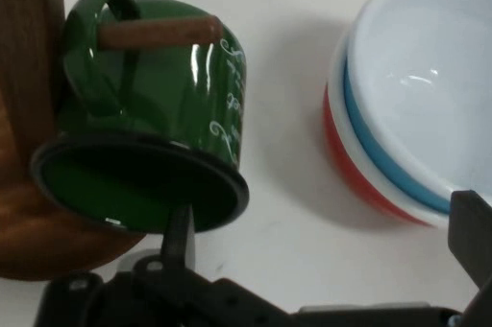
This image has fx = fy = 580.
Prompt: Identify the one closer to the camera: the bowls at (397,167) or the green mug at (185,95).
Response: the green mug

Prompt: How far off is the peg at (159,33) from the tree post at (17,22)? No need to be exact.
Response: 0.04m

Prompt: how long the peg at (159,33) is? No need to be exact.
Response: 0.04m

Prompt: please estimate depth for the peg at (159,33)
No need to be exact.
Response: 0.20m

